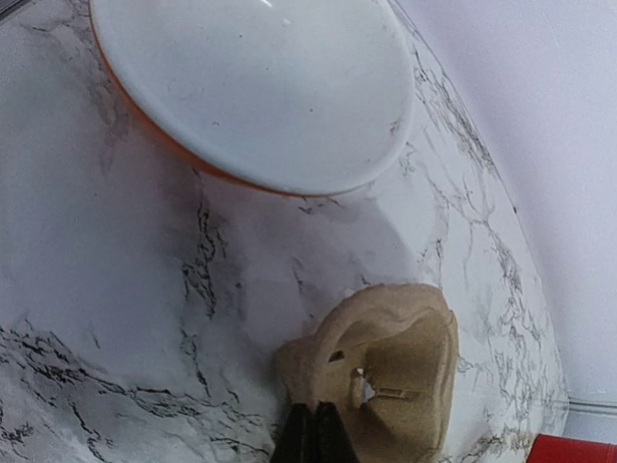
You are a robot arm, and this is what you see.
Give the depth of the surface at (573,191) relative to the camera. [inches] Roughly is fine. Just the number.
12
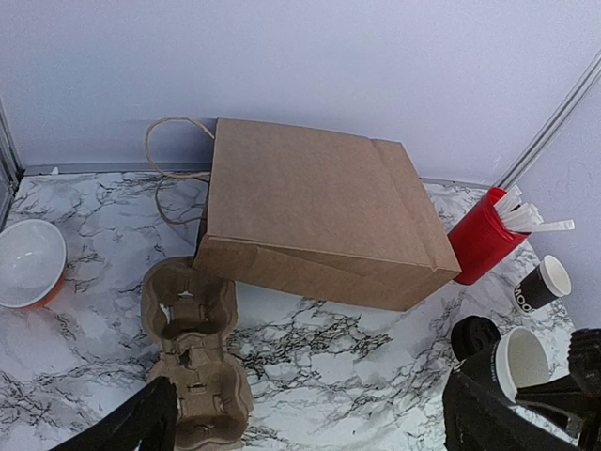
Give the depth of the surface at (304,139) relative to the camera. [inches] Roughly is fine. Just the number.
17
